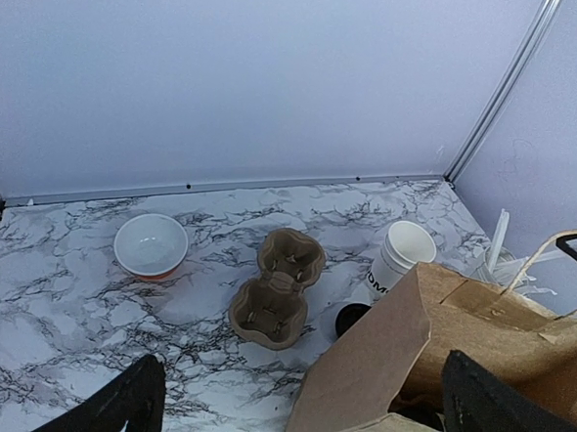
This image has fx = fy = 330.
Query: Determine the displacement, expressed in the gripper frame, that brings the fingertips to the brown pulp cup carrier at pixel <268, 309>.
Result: left 5.0 cm, down 26.7 cm and forward 31.9 cm
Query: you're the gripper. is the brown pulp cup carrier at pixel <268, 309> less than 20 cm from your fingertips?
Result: no
